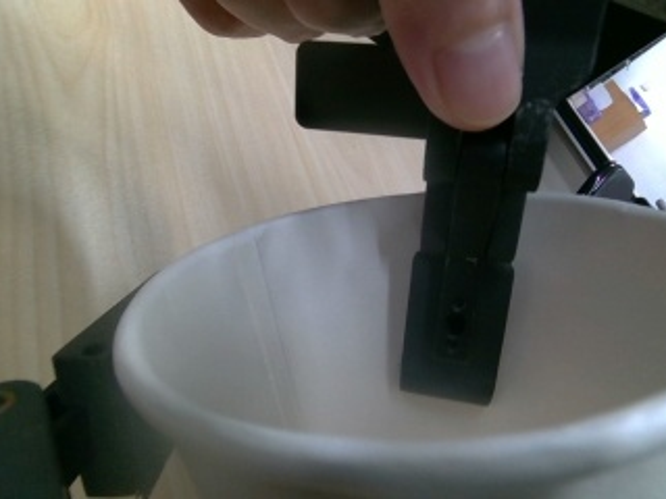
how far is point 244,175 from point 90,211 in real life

About 79 mm.

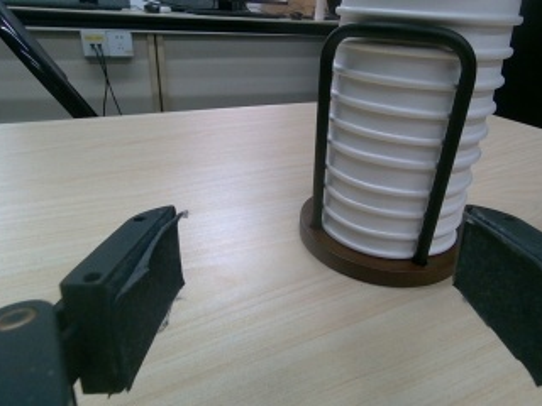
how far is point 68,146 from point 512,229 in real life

About 388 mm.

